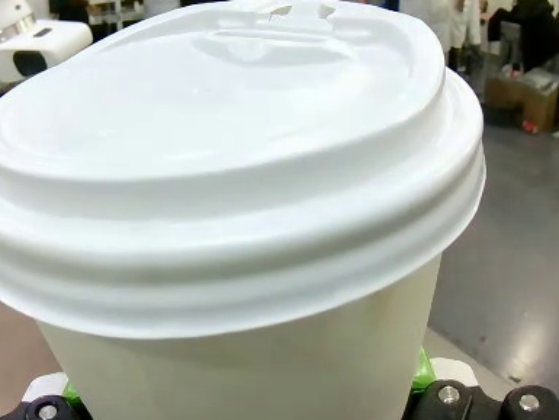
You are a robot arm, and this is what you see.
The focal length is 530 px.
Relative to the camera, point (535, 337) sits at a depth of 1924mm.
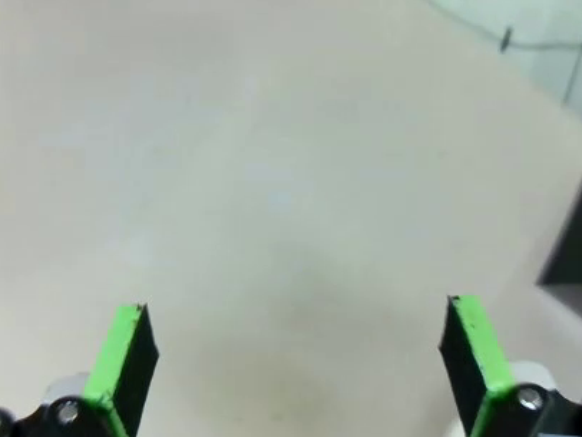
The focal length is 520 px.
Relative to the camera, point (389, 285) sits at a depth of 351mm.
